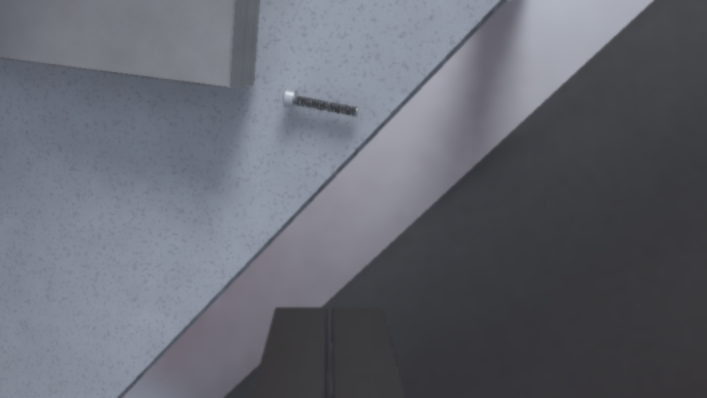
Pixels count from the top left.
What planar move lines the claw up with the box at column 90, row 6, no forward motion?
(1) 10 cm left and 4 cm up (2) 10 cm right and 4 cm down (3) 10 cm right and 4 cm up (4) 10 cm left and 4 cm down
(1) 10 cm left and 4 cm up
What planar move lines the claw up with the spot at pixel column 150, row 42, no forward motion?
(1) 8 cm left and 3 cm up (2) 8 cm left and 3 cm down (3) 8 cm right and 3 cm up (4) 8 cm right and 3 cm down
(1) 8 cm left and 3 cm up
how far is the hand from the bolt at column 296, row 99 at the finger tips
(1) 15 cm (2) 29 cm (3) 57 cm
(1) 15 cm
how far r the fingers from the spot at pixel column 383, row 98
(1) 7 cm (2) 15 cm (3) 3 cm (4) 31 cm
(2) 15 cm
